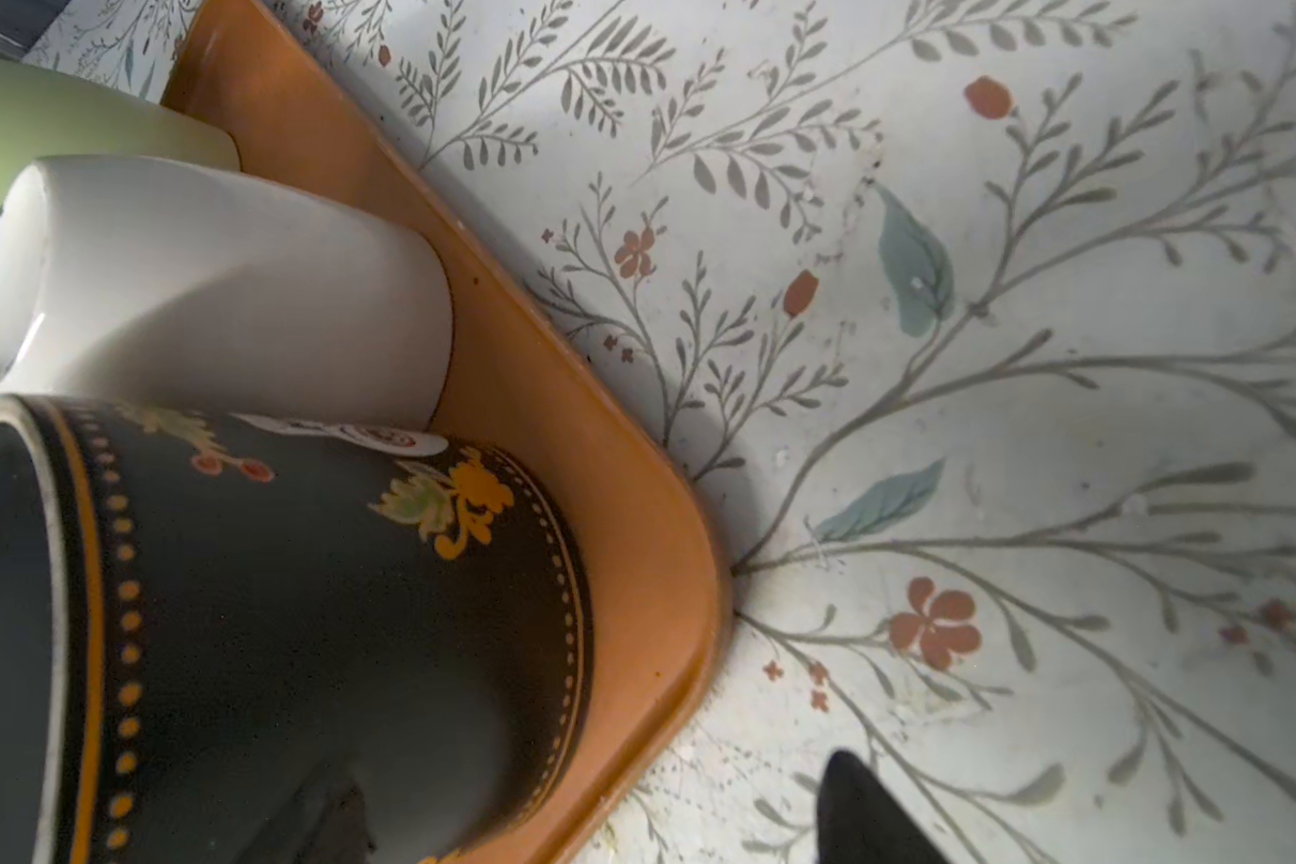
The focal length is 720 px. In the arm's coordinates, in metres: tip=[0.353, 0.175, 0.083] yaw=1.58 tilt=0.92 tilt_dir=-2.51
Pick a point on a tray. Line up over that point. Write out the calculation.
Tray: at (525, 397)
Going straight down, the gripper lands at: (794, 702)
Offset right in the image ≈ -0.072 m
Offset up in the image ≈ 0.071 m
Image right, in the arm's axes = (cos(yaw), sin(yaw)) = (cos(1.58), sin(1.58)) = (-0.009, 1.000)
Image up, in the arm's axes = (-sin(yaw), cos(yaw)) = (-1.000, -0.009)
Move = offset right · image right + offset up · image up = -0.072 · (-0.009, 1.000) + 0.071 · (-1.000, -0.009) = (-0.070, -0.073) m
Target = tip + move = (0.353, 0.175) + (-0.070, -0.073) = (0.283, 0.102) m
Length of the move = √((-0.070)² + (-0.073)²) = 0.101 m
Lined up before moving (within 0.02 m)? 0.101 ≥ 0.02, so no
